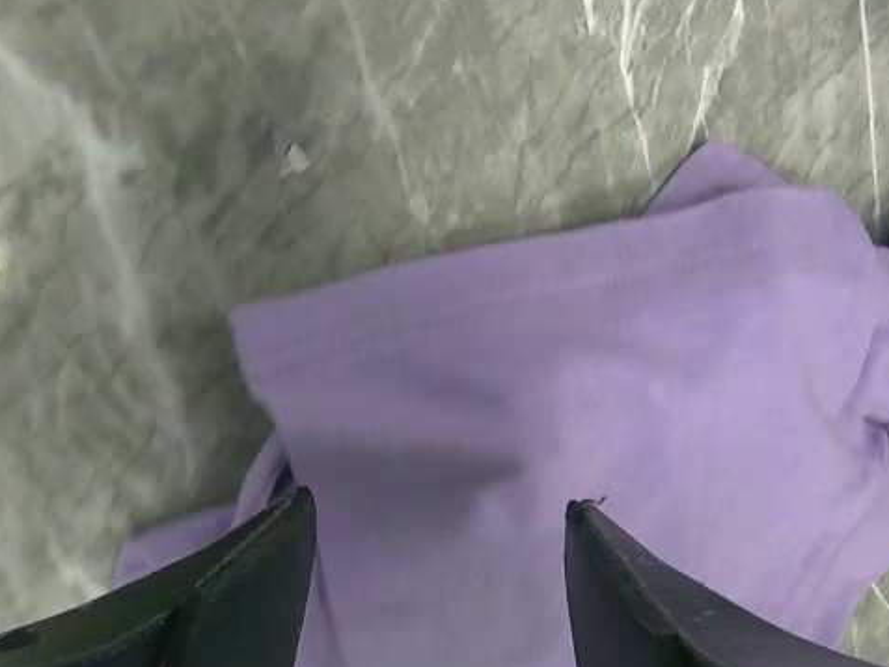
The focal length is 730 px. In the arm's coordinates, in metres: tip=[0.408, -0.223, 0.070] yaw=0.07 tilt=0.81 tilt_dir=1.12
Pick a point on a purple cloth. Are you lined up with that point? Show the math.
Purple cloth: at (716, 362)
Spot straight below the gripper: (393, 483)
Offset right in the image ≈ 0.088 m
Offset up in the image ≈ 0.026 m
Image right, in the arm's axes = (cos(yaw), sin(yaw)) = (cos(0.07), sin(0.07)) = (0.998, 0.070)
Image up, in the arm's axes = (-sin(yaw), cos(yaw)) = (-0.070, 0.998)
Move = offset right × image right + offset up × image up = 0.088 × (0.998, 0.070) + 0.026 × (-0.070, 0.998) = (0.086, 0.032) m
Target = tip + move = (0.408, -0.223) + (0.086, 0.032) = (0.494, -0.191) m
Length of the move = √(0.086² + 0.032²) = 0.092 m
Lined up (within 0.02 m)? 0.092 ≥ 0.02, so no
